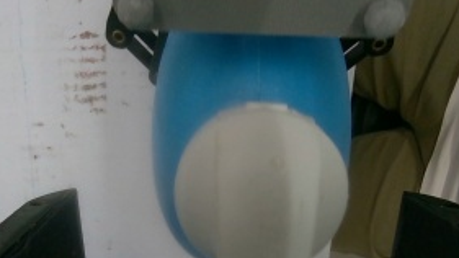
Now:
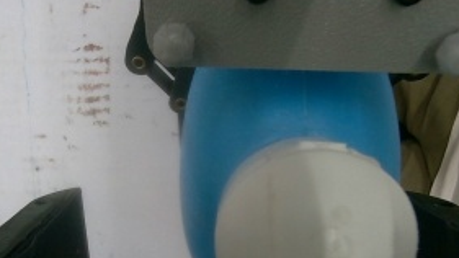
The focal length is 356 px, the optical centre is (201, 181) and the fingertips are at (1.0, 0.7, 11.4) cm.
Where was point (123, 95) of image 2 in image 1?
[119, 82]
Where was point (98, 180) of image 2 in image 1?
[96, 167]
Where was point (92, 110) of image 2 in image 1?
[89, 97]
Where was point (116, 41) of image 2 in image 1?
[102, 21]
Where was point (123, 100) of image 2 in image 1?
[119, 87]
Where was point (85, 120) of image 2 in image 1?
[82, 107]
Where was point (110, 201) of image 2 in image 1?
[108, 188]
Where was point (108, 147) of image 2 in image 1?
[105, 134]
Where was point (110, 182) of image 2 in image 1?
[107, 169]
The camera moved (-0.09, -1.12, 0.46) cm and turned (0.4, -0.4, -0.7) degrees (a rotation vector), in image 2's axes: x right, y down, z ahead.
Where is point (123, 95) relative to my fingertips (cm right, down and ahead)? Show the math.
In image 1: (119, 82)
Lens distortion: small
With the camera's turn undone = (119, 82) rotated by (-0.4, 0.4, 0.7) degrees = (123, 84)
Shift in y = 84 - 95 = -11 px
Pixels from centre = 84 - 181 = -97 px
Depth = (focal length * move down - pixels from centre * move ahead) / shift = (356 * (-1.12) - (-97) * 0.46) / (-11) = (-398.72 - (-44.62)) / (-11) = -354.1 / (-11) = 32.2 cm
Right of the camera = (x - centre x) * depth / focal length = (123 - 201) * 32.2 / 356 = -7.1 cm
Down from the camera = (y - centre y) * depth / focal length = (95 - 181) * 32.2 / 356 = -7.8 cm
Offset = (right, down, depth) - fingertips = (-7.1, -7.8, 32.2) - (1.0, 0.7, 11.4) = (-8.1, -8.5, 20.8) cm
Between the fingers? no
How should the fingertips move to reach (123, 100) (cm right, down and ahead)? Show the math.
In image 1: (119, 87)
Lens distortion: small
With the camera's turn undone = (119, 87) rotated by (-0.4, 0.4, 0.7) degrees = (123, 89)
Shift in y = 89 - 100 = -11 px
Pixels from centre = 89 - 181 = -92 px
Depth = (focal length * move down - pixels from centre * move ahead) / shift = (356 * (-1.12) - (-92) * 0.46) / (-11) = (-398.72 - (-42.32)) / (-11) = -356.4 / (-11) = 32.4 cm
Right of the camera = (x - centre x) * depth / focal length = (123 - 201) * 32.4 / 356 = -7.1 cm
Down from the camera = (y - centre y) * depth / focal length = (100 - 181) * 32.4 / 356 = -7.4 cm
Offset = (right, down, depth) - fingertips = (-7.1, -7.4, 32.4) - (1.0, 0.7, 11.4) = (-8.1, -8.1, 21.0) cm
Between the fingers? no
